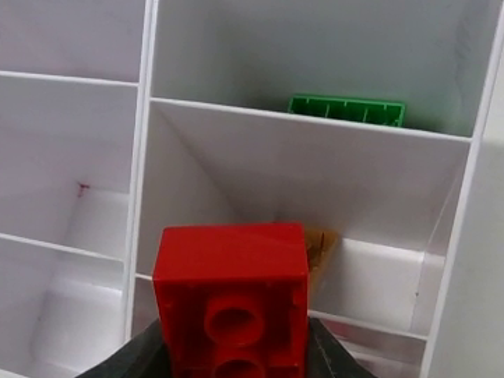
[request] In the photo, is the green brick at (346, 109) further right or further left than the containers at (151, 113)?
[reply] right
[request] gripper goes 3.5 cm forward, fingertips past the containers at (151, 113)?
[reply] no
